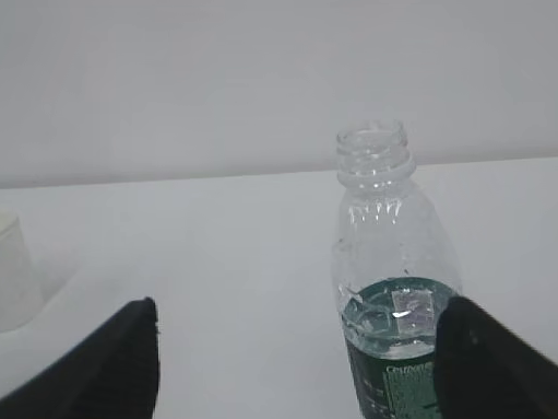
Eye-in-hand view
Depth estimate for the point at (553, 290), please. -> 35.6 cm
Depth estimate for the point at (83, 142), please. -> 69.5 cm
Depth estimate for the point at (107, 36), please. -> 60.3 cm
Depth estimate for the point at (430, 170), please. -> 54.1 cm
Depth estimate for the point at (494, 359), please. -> 8.8 cm
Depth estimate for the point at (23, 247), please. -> 46.7 cm
